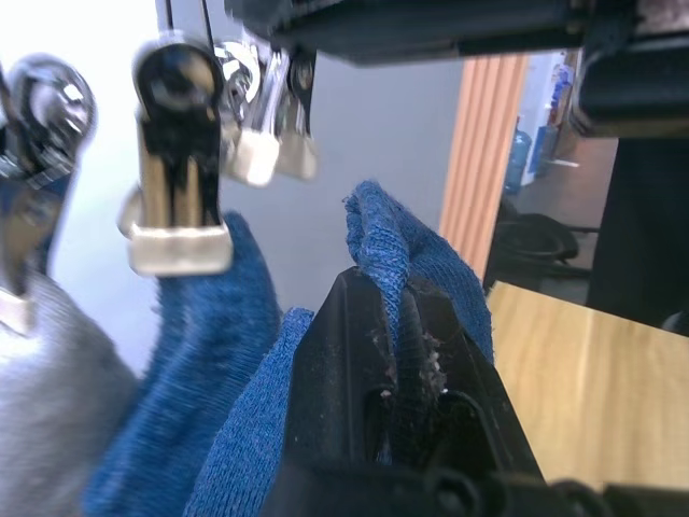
The actual distance between the point at column 338, row 327 and the point at column 257, row 372 is close to 4 cm.
The point at column 439, row 436 sits 7 cm from the camera.
The point at column 257, row 372 is at a depth of 10 cm.
The camera is separated from the point at column 338, row 327 by 7 cm.
The distance between the lens and the point at column 559, row 433 is 34 cm.
In this image, the depth of the point at column 472, row 309 is roughly 12 cm.
